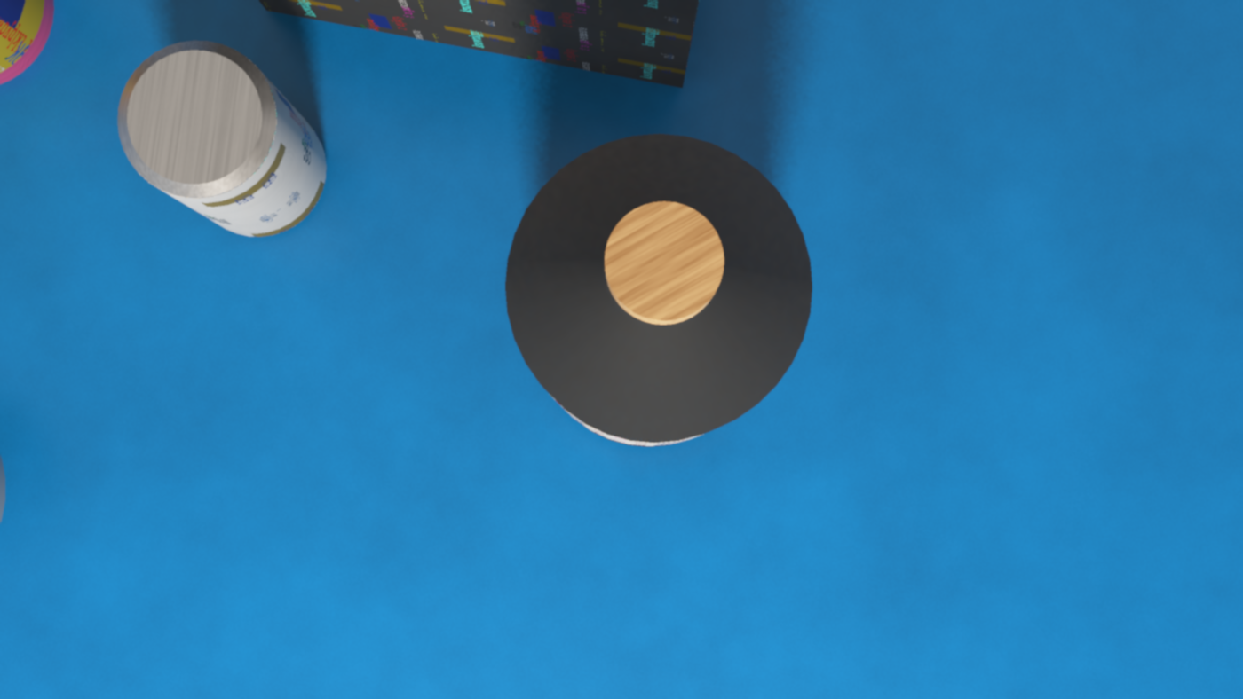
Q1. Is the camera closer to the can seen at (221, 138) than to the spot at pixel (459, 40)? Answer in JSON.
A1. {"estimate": true}

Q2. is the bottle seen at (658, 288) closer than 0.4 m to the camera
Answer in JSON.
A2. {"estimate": false}

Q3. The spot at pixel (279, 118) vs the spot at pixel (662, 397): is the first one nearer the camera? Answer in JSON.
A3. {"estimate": false}

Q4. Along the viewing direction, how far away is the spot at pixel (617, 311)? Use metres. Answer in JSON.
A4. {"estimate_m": 0.58}

